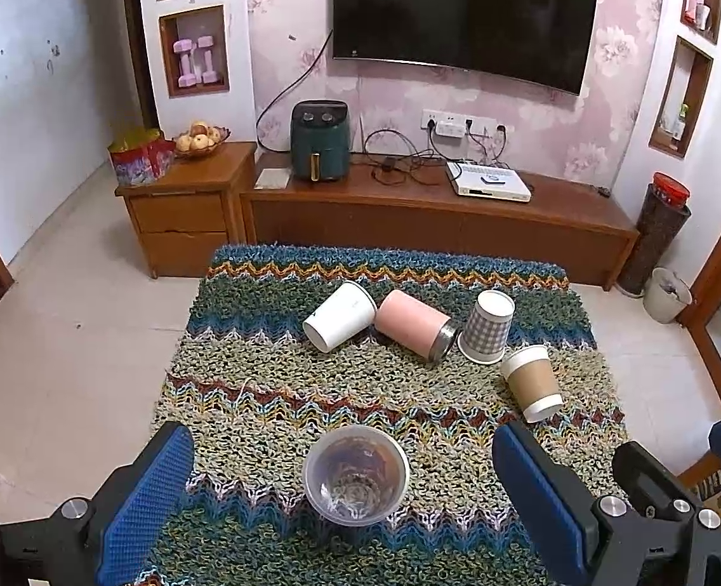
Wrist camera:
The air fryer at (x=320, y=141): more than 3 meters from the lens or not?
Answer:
no
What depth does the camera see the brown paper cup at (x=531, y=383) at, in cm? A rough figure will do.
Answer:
about 44 centimeters
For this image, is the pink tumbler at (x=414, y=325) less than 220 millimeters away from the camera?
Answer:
no
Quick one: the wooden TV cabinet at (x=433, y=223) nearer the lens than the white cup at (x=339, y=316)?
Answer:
no
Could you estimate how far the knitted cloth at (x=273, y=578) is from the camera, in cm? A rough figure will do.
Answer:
about 32 centimeters
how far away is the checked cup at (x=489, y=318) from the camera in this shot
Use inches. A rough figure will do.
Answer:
about 19 inches
